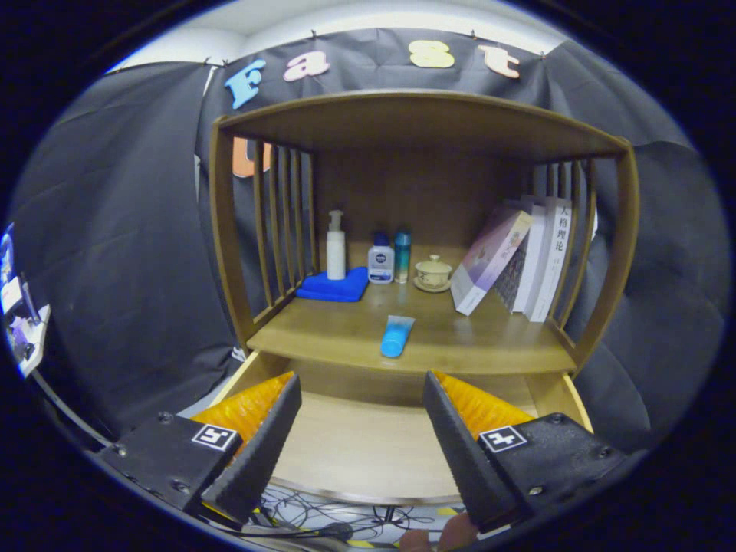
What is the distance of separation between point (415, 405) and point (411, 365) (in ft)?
0.409

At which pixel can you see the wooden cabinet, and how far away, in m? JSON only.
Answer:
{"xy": [227, 229], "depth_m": 0.289}

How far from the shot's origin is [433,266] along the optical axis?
0.535 metres

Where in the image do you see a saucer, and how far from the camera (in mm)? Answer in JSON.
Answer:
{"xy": [428, 290], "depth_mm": 541}

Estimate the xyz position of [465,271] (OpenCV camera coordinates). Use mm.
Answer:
(213, -13, 508)

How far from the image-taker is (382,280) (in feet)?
1.973

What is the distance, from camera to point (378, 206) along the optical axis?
0.569 meters

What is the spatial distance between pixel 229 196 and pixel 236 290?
15.3cm

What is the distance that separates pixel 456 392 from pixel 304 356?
267mm

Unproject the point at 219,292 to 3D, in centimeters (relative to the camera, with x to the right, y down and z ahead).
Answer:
(-75.3, 9.3, 108.7)

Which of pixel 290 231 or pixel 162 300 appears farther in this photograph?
pixel 162 300

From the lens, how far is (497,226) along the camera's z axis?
1.437 feet

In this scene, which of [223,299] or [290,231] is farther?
[223,299]

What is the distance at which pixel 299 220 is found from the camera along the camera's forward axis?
0.503m

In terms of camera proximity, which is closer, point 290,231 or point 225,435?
point 225,435

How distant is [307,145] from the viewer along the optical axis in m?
0.431

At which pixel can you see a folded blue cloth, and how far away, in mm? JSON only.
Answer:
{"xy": [336, 287], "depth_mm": 523}

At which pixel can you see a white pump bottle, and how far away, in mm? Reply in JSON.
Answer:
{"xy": [336, 245], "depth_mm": 577}

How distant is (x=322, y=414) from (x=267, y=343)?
162mm

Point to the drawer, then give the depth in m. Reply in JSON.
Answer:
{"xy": [362, 451], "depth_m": 0.267}

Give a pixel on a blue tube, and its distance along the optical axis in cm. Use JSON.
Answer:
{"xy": [396, 336], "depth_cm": 33.7}

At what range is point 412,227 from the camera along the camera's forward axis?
1.889 ft

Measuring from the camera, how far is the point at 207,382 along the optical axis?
98.1 centimetres
